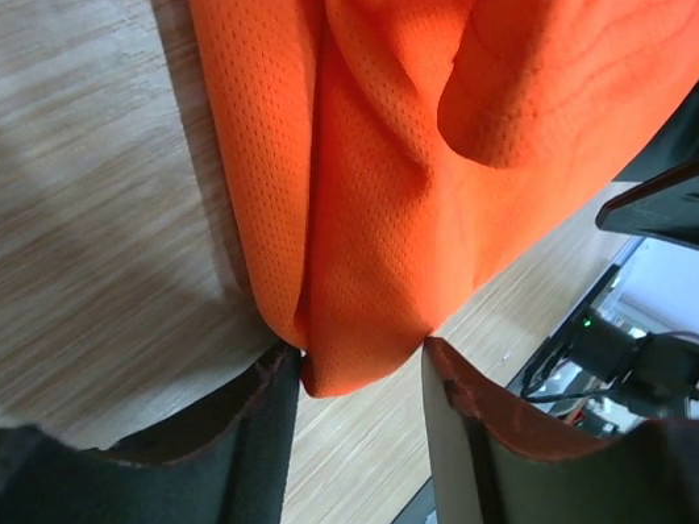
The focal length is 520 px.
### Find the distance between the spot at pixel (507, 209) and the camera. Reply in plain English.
It's about 16.6 cm away.

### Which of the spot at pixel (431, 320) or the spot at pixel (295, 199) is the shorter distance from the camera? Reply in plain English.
The spot at pixel (295, 199) is closer.

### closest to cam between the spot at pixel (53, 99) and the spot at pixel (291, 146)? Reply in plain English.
Closer: the spot at pixel (53, 99)

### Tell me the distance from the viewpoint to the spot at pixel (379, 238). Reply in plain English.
Close to 11.4 cm.

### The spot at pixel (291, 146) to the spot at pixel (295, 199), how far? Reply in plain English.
Around 1.2 cm.

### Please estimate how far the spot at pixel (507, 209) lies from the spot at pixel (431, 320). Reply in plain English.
Approximately 5.0 cm.

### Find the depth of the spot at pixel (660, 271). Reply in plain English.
Estimated at 81.5 cm.

